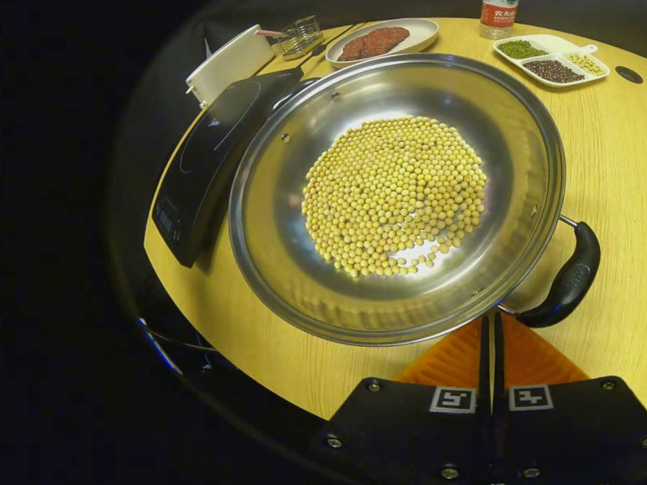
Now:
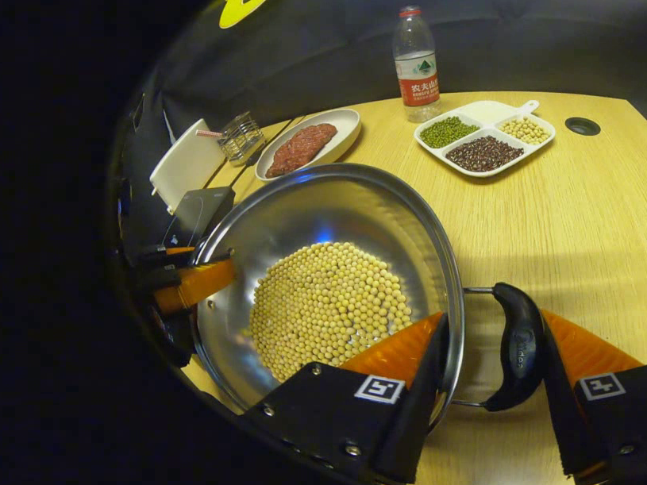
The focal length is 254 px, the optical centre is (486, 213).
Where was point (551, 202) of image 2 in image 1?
[602, 116]
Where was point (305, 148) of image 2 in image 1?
[381, 43]
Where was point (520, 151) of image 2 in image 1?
[581, 76]
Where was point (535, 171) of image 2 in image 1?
[591, 93]
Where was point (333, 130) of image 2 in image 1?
[406, 33]
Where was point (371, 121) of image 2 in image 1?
[444, 32]
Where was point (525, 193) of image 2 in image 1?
[583, 106]
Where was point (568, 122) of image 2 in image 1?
[617, 68]
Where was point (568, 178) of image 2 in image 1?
[615, 106]
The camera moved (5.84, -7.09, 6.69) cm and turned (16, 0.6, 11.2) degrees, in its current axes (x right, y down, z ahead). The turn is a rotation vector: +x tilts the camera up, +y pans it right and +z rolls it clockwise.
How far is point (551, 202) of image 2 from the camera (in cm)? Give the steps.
Match in image 1: (602, 116)
Lens distortion: too large to triangulate
Estimated depth ≈ 24.8 cm
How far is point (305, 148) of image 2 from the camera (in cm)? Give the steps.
Match in image 1: (381, 43)
Lens distortion: too large to triangulate
Estimated depth ≈ 32.6 cm
